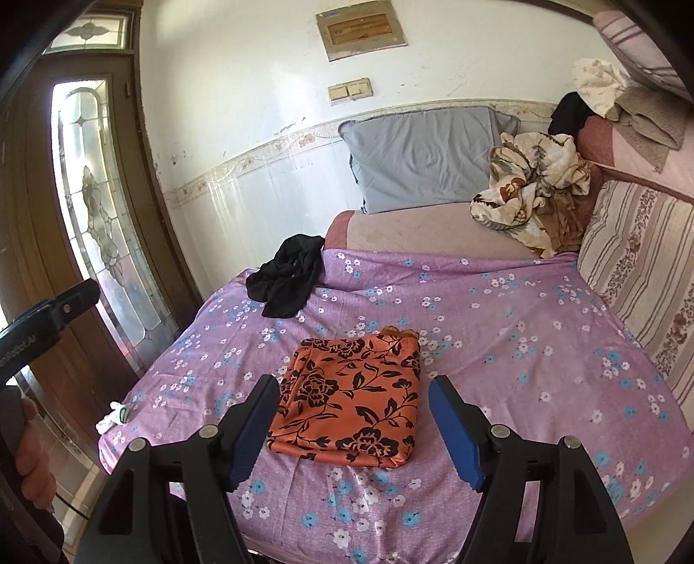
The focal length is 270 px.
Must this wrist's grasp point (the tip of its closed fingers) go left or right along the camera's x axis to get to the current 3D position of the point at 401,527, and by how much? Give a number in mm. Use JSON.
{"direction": "right", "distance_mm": 59}

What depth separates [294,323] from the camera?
729 mm

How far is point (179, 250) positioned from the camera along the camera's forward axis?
1.168 metres

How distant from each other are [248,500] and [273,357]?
1.180ft

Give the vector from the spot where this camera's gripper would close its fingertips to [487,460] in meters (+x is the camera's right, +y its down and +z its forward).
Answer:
(0.041, 0.012, -0.064)

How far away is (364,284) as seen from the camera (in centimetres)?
83.5

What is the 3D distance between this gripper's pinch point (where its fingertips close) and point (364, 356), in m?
0.373

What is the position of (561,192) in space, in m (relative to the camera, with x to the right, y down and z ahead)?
(0.625, -0.337, 0.557)

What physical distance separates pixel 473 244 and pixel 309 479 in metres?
0.728

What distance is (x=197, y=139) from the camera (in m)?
0.955

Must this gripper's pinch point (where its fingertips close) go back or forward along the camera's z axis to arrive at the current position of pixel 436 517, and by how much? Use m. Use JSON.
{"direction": "forward", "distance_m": 0.106}

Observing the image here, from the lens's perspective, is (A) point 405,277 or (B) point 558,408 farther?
(A) point 405,277

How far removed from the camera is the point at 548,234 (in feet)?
2.116

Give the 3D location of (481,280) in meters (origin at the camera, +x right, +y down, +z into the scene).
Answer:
(0.368, -0.074, 0.697)

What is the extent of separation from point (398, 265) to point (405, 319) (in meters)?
0.209

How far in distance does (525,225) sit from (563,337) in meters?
0.401

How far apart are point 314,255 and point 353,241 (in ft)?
0.494

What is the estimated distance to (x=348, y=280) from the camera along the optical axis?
2.782 ft

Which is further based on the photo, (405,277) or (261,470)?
(405,277)

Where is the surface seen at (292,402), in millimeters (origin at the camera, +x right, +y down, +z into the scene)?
(-93, 153, 394)

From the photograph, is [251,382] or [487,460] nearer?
[487,460]

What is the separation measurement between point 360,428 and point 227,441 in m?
0.298

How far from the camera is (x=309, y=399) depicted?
15.93 inches

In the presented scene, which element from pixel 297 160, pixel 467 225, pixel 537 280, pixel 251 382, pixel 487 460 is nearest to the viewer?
pixel 487 460

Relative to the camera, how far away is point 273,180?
1.030m

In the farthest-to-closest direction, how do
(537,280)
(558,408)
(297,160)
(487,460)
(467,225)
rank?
1. (297,160)
2. (467,225)
3. (537,280)
4. (558,408)
5. (487,460)

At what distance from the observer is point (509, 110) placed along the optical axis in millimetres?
697
